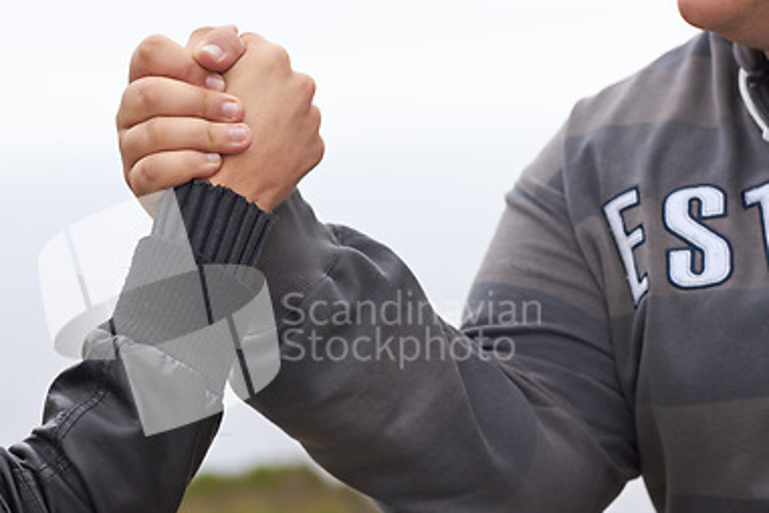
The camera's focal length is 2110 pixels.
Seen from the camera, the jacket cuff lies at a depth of 1.5 m.
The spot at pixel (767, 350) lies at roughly 1.6 m from the camera.
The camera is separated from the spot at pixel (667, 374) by 1.7 m.
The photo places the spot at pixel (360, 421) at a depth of 1.6 m.
